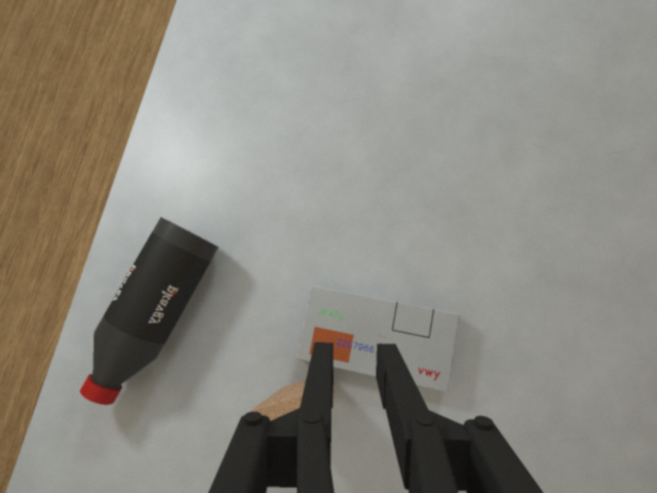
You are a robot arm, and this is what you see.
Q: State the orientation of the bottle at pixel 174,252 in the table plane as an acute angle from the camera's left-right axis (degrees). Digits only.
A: 62
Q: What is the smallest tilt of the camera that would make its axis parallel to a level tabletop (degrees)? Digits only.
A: 78
